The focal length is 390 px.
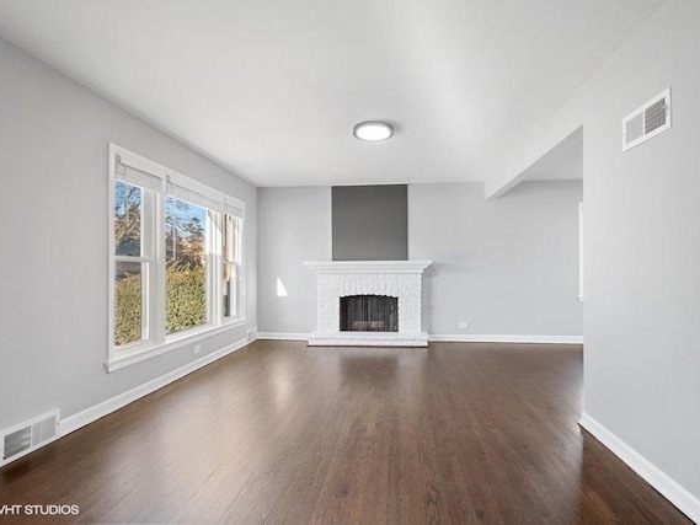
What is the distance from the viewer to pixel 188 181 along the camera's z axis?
4.52 metres

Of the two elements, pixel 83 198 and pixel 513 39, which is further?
pixel 83 198

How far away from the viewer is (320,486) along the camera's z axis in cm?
211

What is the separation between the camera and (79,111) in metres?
3.02

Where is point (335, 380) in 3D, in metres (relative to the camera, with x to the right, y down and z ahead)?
(-0.15, 1.27, 4.19)

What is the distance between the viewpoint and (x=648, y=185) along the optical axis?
2087 millimetres

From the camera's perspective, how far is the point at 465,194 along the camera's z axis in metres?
6.31

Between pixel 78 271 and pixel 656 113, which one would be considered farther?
pixel 78 271

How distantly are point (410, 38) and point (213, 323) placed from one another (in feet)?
14.1

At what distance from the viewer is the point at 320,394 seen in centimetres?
372

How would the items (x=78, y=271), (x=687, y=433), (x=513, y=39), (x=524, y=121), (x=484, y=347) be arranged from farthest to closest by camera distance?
(x=484, y=347) → (x=524, y=121) → (x=78, y=271) → (x=513, y=39) → (x=687, y=433)

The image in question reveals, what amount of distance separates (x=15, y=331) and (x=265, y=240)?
436 cm

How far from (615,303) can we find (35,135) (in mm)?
3939

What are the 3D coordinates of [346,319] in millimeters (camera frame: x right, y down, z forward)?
(-53, 952, 6555)

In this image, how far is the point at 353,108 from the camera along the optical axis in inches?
133

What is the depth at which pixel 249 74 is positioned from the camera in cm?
280

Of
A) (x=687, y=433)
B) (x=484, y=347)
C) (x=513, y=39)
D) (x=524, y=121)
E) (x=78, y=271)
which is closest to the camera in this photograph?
(x=687, y=433)

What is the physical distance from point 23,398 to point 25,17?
2260mm

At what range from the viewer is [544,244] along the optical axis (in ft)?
19.9

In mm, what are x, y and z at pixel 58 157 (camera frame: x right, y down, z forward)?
(-2047, -736, 2835)

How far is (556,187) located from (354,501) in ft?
19.0

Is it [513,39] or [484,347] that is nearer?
[513,39]

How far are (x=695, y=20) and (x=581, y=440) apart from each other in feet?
8.19
